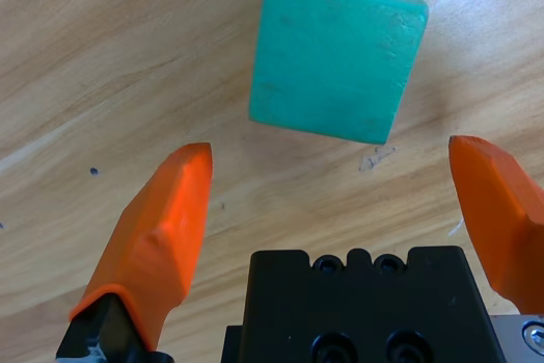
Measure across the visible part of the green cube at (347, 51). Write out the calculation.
Real span ≈ 4.0 cm
Opposite edges: (258, 35), (413, 64)
Span in the image = √((413 − 258)² + (64 − 35)²) = 158 px
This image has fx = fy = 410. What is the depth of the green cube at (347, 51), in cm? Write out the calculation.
Depth = focal length × real span ÷ span in the image = 410 × 4.0 ÷ 158 = 10.4 cm
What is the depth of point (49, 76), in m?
0.156
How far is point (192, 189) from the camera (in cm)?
11.9
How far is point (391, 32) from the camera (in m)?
0.100
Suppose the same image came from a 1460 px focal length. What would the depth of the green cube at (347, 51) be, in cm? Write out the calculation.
Depth = focal length × real span ÷ span in the image = 1460 × 4.0 ÷ 158 = 37.0 cm
